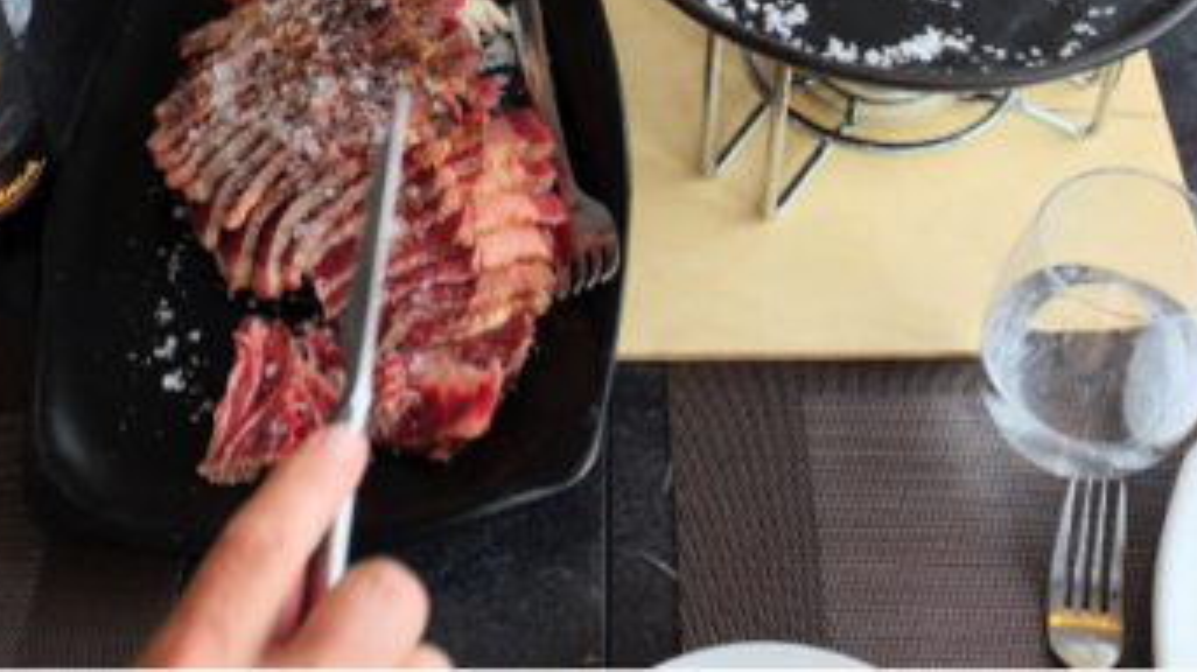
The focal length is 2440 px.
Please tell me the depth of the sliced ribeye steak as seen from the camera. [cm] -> The sliced ribeye steak lies at roughly 101.4 centimetres from the camera.
